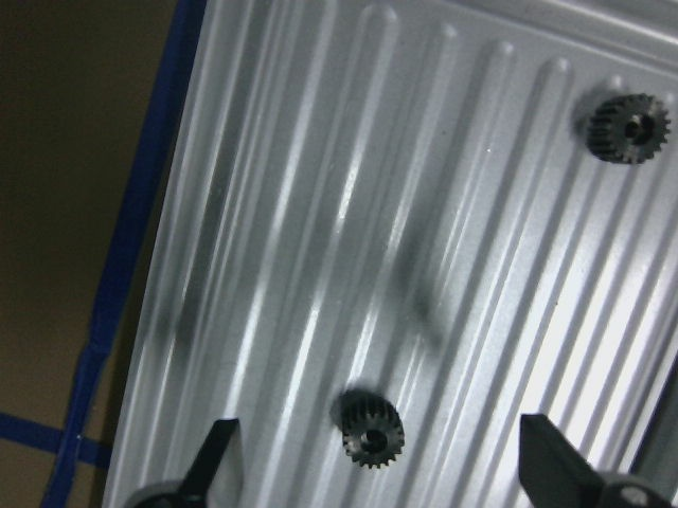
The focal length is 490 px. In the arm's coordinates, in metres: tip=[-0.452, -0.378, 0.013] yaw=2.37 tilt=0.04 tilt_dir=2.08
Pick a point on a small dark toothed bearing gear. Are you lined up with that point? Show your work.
Small dark toothed bearing gear: pixel (627, 127)
Going straight down, the gripper lands at: (374, 420)
Offset right in the image ≈ 0.083 m
Offset up in the image ≈ 0.095 m
Image right, in the arm's axes = (cos(yaw), sin(yaw)) = (cos(2.37), sin(2.37)) = (-0.717, 0.697)
Image up, in the arm's axes = (-sin(yaw), cos(yaw)) = (-0.697, -0.717)
Move = offset right × image right + offset up × image up = 0.083 × (-0.717, 0.697) + 0.095 × (-0.697, -0.717) = (-0.126, -0.010) m
Target = tip + move = (-0.452, -0.378) + (-0.126, -0.010) = (-0.578, -0.388) m
Length of the move = √((-0.126)² + (-0.010)²) = 0.126 m
Lined up (within 0.02 m)? 0.126 ≥ 0.02, so no
